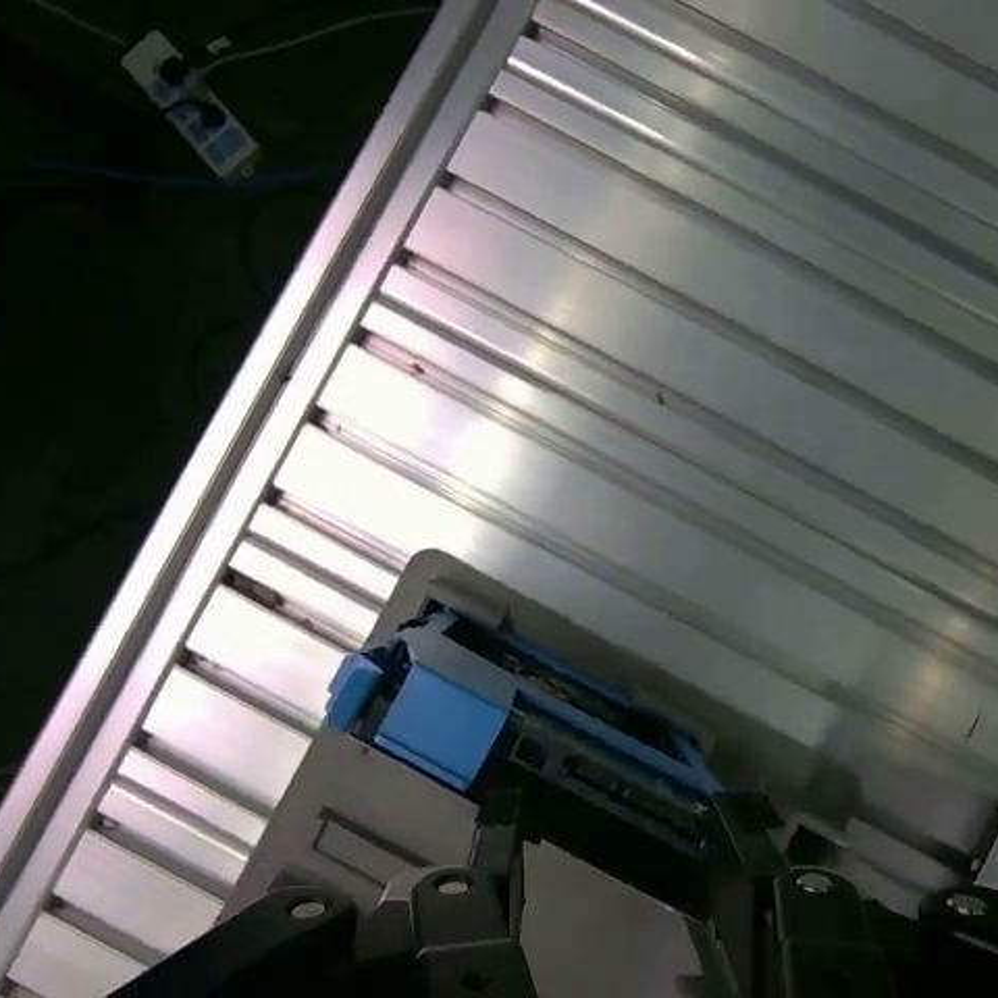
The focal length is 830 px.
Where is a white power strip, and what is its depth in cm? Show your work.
Pixel: (223, 144)
Endpoints: (137, 43), (248, 172)
Apparent size = √((248 - 137)² + (172 - 43)²) = 170 px
True size ≈ 24.4 cm
Depth = focal length × true size / apparent size = 830 × 24.4 / 170 = 119.1 cm
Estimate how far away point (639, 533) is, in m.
0.359
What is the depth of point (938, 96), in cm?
36.7
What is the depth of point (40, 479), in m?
1.190
